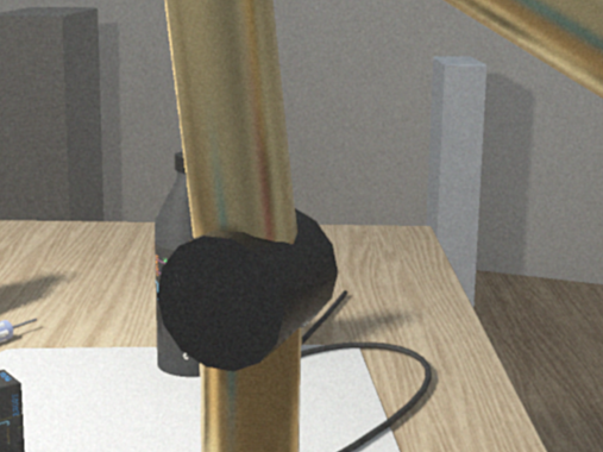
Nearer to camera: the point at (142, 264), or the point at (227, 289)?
the point at (227, 289)

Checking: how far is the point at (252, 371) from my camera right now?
56.8 cm

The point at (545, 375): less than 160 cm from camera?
no

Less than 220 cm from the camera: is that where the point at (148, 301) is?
yes

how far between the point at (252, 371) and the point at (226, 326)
3.5 cm

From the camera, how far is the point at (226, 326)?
55.0 cm

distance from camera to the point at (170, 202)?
88.7 cm

